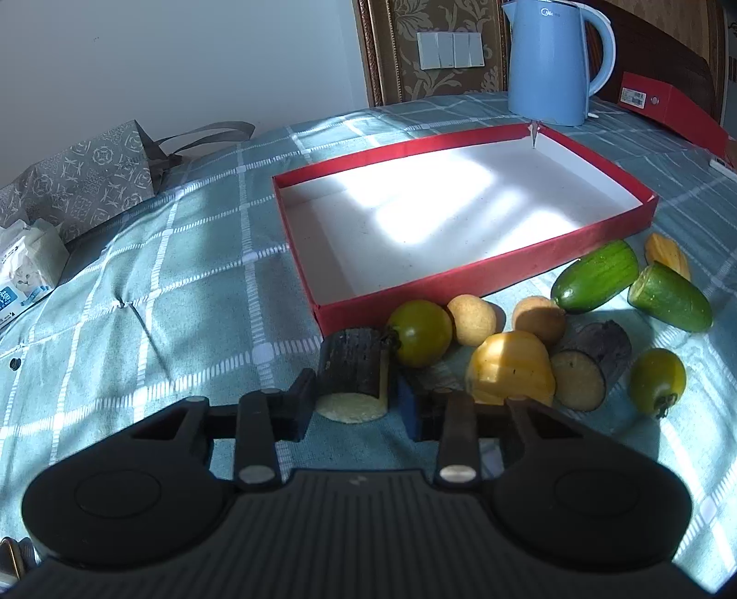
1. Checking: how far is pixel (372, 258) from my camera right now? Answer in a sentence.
Pixel (372, 258) sits 9.4 inches from the camera.
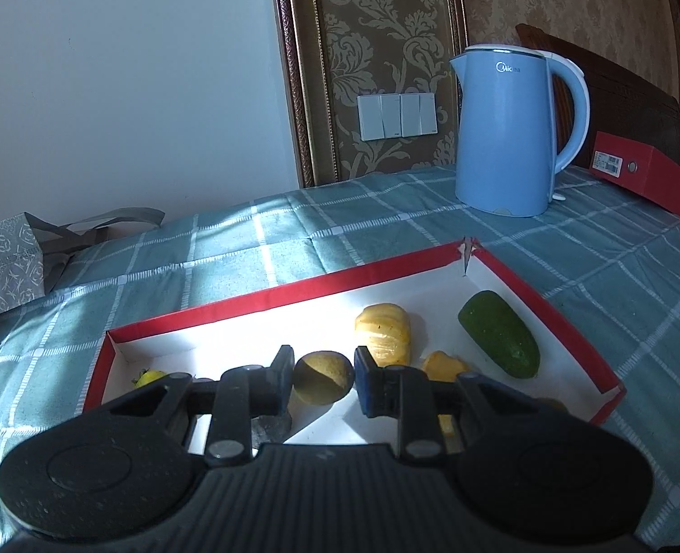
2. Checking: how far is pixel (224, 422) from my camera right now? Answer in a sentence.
Pixel (224, 422) sits 2.7 inches from the camera.
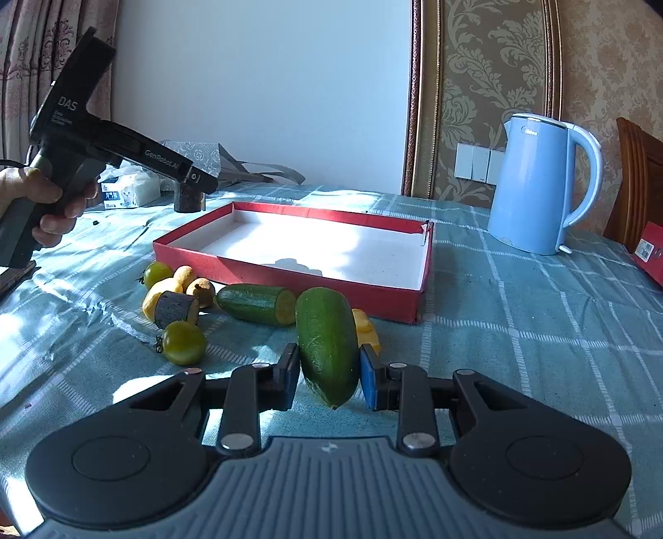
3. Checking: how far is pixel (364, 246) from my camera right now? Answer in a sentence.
Pixel (364, 246) sits 16.0 inches from the camera.
